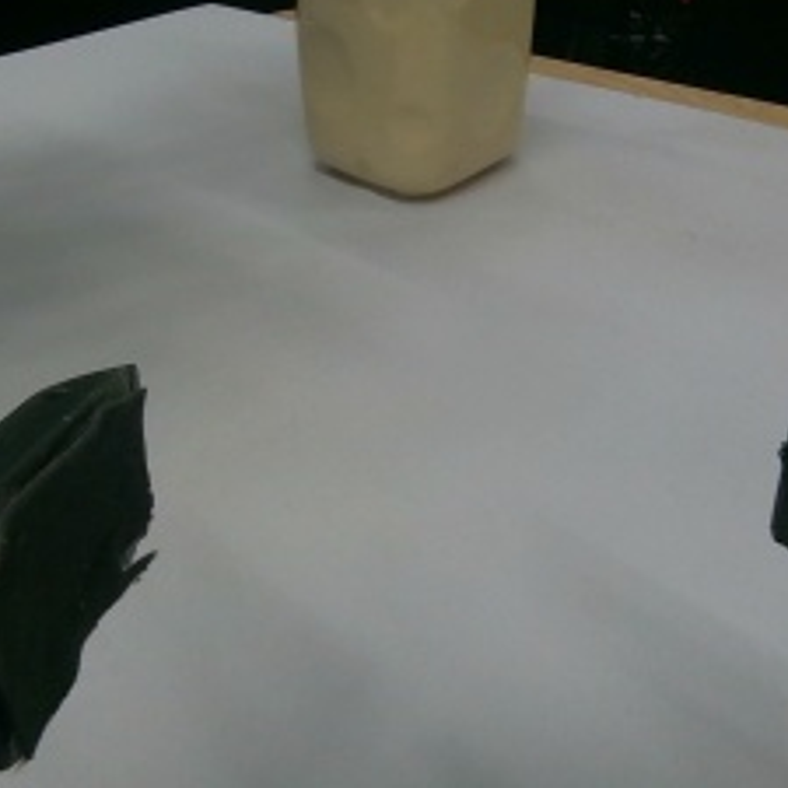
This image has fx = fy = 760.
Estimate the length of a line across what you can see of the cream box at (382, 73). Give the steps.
True size ≈ 9.8 cm
Endpoints: (302, 73), (527, 73)
Size in pixels = 527 − 302 = 225 px
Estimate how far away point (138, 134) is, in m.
0.414
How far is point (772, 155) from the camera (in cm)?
36.7
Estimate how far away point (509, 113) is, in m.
0.342
